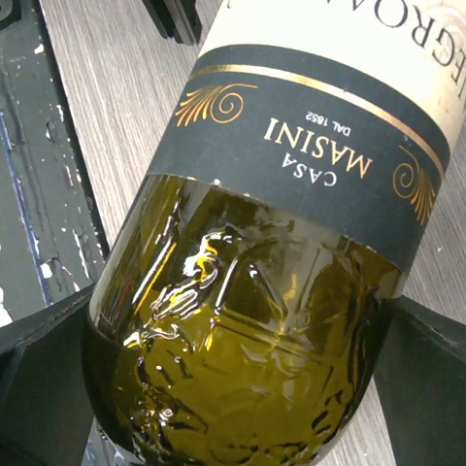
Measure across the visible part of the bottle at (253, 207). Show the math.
True span ≈ 7.3 cm
Edges: (149, 169), (410, 265)
Apparent span = sqrt((410 - 149)^2 + (265 - 169)^2) = 278 px
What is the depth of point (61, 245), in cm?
32.7
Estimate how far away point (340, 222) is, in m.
0.10
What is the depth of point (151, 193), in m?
0.11
